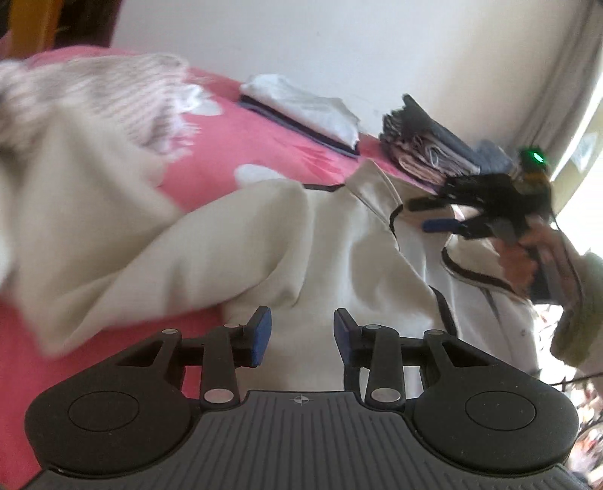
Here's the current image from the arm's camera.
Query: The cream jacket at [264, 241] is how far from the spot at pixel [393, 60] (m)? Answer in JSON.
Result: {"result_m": 1.493}
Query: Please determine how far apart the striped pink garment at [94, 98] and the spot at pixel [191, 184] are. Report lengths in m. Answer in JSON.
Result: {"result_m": 0.154}
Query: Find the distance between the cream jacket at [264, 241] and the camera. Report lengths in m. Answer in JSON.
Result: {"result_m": 0.232}
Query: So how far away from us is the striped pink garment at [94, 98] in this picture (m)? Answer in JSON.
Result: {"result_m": 0.202}
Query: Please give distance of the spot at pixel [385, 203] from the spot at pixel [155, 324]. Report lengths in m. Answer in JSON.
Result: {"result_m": 0.362}
